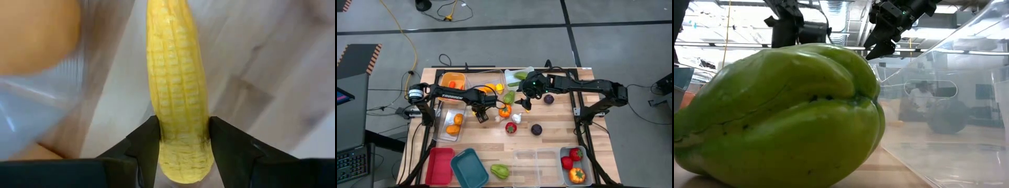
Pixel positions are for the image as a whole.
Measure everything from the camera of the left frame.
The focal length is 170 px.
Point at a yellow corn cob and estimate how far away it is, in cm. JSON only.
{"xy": [177, 78], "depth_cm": 9.3}
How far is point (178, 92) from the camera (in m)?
0.10
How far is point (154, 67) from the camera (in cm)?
9.5
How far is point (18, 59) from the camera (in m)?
0.11
